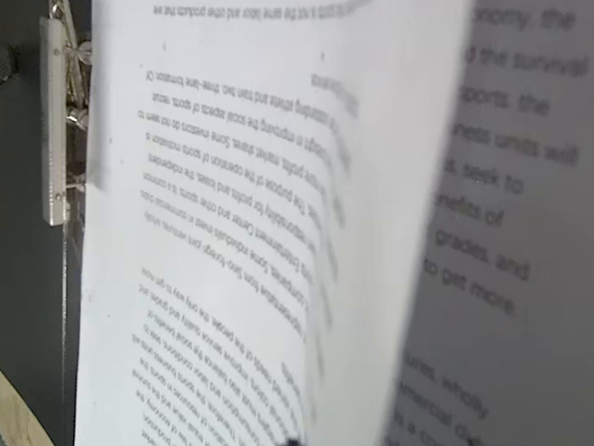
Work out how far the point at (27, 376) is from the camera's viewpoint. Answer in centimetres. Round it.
33 cm
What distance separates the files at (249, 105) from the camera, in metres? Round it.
0.15 m
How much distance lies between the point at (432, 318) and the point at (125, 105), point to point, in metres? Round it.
0.14 m
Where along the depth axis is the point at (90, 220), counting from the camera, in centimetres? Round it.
24 cm
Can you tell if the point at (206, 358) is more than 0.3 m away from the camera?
no
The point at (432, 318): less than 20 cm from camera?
yes
